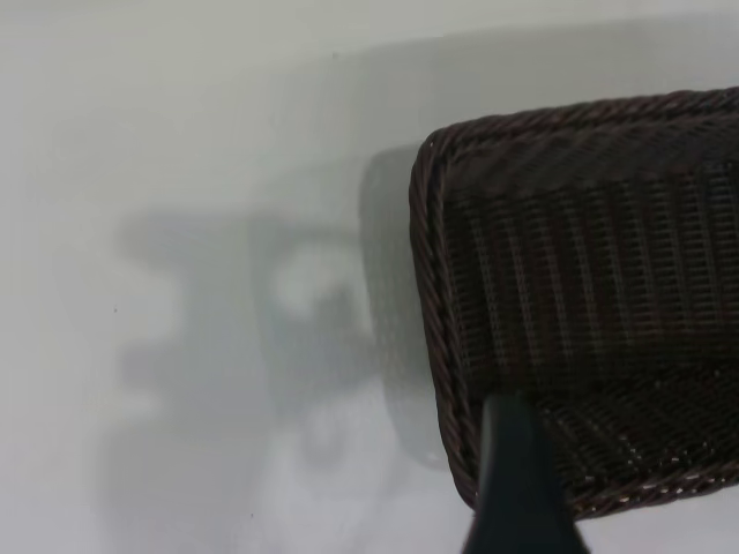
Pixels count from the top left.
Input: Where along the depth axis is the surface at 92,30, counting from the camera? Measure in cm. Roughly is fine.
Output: 41 cm
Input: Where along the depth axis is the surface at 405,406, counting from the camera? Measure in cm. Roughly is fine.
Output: 44 cm
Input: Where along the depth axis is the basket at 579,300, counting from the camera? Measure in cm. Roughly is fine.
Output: 44 cm
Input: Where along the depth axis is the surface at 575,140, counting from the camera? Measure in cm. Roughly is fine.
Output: 35 cm
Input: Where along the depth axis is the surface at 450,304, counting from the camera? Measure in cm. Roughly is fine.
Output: 34 cm
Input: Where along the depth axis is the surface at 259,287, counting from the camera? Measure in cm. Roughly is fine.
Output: 42 cm
